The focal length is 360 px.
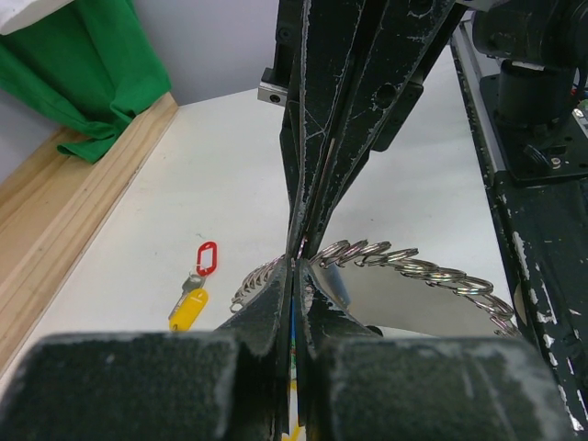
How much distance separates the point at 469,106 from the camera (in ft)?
1.430

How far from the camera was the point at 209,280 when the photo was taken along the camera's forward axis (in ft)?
1.211

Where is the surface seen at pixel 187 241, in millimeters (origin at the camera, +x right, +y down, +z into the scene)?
(-133, 25, 426)

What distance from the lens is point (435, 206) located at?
34.5 centimetres

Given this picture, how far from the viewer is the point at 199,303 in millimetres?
349

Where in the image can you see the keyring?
[413,267]

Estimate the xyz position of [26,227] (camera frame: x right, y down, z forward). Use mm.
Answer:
(-438, 12, 567)

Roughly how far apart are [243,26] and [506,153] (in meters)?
0.508

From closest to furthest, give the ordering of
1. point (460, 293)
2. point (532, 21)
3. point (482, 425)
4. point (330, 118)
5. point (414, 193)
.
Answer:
point (482, 425)
point (330, 118)
point (460, 293)
point (532, 21)
point (414, 193)

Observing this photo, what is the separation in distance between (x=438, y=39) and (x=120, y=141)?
0.544m

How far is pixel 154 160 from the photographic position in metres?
0.600

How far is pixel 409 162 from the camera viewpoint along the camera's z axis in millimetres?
400

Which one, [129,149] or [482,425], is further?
[129,149]

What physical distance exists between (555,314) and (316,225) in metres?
0.199

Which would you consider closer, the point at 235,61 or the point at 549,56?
the point at 549,56

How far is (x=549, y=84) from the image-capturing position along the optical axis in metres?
0.318

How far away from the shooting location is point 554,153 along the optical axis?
1.075 ft

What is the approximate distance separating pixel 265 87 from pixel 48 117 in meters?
0.648
